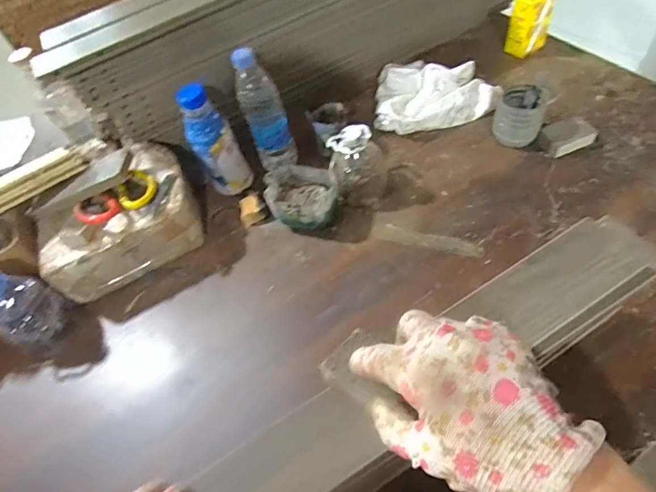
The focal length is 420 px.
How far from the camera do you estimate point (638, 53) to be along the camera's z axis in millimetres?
1247

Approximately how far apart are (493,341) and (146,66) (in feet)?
2.096

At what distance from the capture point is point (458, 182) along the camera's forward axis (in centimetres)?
65.9

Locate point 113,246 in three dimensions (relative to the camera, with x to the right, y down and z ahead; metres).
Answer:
(-0.302, 0.001, 0.591)

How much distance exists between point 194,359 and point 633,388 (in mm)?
531

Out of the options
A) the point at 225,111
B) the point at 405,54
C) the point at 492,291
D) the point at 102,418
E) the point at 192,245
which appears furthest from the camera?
the point at 405,54

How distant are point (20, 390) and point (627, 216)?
2.870 feet

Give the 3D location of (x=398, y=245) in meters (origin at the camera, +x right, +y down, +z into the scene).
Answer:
(0.103, -0.001, 0.612)

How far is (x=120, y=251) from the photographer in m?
0.599

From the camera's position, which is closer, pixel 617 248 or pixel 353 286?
pixel 617 248

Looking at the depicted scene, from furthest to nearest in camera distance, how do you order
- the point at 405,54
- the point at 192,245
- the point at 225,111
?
the point at 405,54, the point at 225,111, the point at 192,245

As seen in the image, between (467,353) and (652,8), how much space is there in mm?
1450

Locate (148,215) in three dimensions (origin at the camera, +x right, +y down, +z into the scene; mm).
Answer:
(-255, -44, 597)

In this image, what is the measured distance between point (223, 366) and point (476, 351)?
16.40 inches

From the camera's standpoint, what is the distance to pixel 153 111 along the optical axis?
69.2cm

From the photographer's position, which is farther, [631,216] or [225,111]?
[225,111]

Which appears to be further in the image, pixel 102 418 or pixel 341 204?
pixel 341 204

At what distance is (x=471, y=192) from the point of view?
645 mm

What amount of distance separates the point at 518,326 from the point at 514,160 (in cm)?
41.2

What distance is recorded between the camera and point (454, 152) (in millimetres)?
693

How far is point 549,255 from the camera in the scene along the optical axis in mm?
356

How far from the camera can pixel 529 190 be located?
62.2 cm

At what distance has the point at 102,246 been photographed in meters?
0.590
